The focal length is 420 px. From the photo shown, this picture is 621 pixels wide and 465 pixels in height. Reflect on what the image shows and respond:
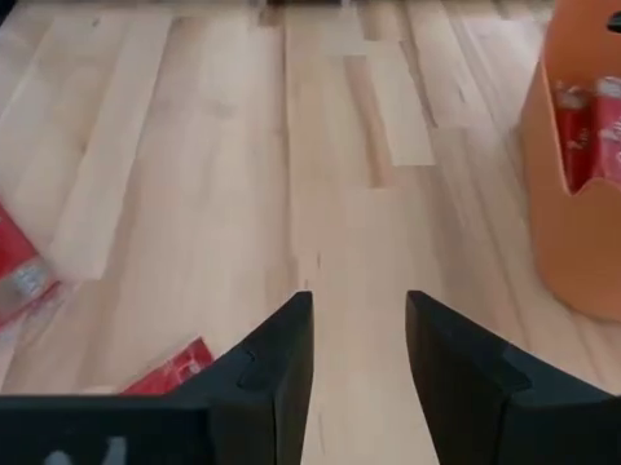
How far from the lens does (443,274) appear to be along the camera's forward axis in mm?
315

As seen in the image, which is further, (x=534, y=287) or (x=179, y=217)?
(x=179, y=217)

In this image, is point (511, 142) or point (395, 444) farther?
point (511, 142)

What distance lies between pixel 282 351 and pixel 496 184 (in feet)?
1.15

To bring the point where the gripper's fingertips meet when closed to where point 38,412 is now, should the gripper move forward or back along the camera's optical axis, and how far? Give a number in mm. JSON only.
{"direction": "back", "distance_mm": 74}

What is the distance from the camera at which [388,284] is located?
0.31 meters

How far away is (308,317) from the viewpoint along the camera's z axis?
8.9cm

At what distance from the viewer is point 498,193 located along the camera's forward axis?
0.36 meters

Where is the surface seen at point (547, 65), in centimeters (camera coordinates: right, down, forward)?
(21.7, -15.3, 37.2)

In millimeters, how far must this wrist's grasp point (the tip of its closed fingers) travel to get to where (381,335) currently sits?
189

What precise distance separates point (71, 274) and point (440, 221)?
28.8 cm

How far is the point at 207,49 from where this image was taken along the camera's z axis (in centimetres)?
48.0

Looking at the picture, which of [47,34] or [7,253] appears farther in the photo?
[47,34]

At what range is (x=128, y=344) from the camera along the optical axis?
28.3cm

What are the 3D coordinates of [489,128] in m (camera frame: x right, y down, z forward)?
(0.179, -0.104, 0.411)

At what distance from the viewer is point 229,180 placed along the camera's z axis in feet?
1.21

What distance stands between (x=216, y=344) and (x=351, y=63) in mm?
341

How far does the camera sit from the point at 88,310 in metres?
0.30

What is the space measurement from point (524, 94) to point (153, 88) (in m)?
0.39

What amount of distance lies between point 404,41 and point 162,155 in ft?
1.03

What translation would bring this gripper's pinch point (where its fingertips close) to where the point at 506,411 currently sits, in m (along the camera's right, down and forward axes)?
(0.014, 0.006, -0.050)

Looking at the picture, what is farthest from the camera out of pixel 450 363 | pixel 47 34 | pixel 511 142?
pixel 47 34

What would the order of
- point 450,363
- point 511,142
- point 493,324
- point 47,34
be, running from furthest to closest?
point 47,34 → point 511,142 → point 493,324 → point 450,363

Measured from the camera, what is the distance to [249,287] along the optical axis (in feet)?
1.01

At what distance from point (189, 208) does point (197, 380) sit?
30.2 centimetres

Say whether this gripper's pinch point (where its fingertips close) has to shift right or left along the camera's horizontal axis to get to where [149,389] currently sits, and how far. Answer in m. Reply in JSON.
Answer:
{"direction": "left", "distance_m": 0.110}

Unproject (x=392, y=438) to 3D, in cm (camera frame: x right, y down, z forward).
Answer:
(5.0, 12.5, 25.0)
